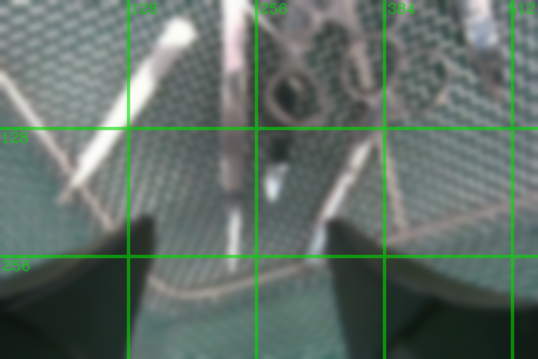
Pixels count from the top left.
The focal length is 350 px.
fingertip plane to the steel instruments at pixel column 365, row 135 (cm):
4.5
